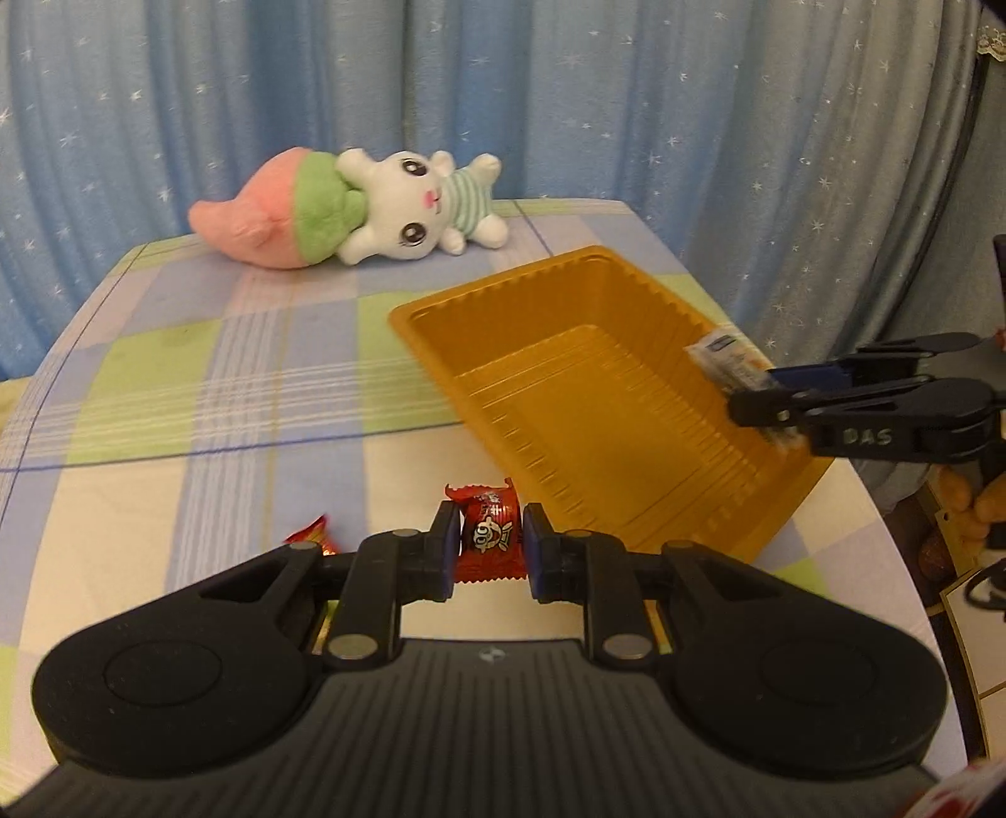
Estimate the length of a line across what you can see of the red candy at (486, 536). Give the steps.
Real size ≈ 3.1 cm
Edges: (481, 486), (491, 579)
Apparent size = √((491 − 481)² + (579 − 486)²) = 94 px
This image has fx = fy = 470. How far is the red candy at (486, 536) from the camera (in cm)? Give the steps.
Depth = focal length × real size / apparent size = 470 × 3.1 / 94 = 15.5 cm
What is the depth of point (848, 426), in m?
0.145
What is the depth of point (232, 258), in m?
0.496
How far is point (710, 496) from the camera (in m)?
0.302
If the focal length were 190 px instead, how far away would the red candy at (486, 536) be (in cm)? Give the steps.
Depth = focal length × real size / apparent size = 190 × 3.1 / 94 = 6.3 cm
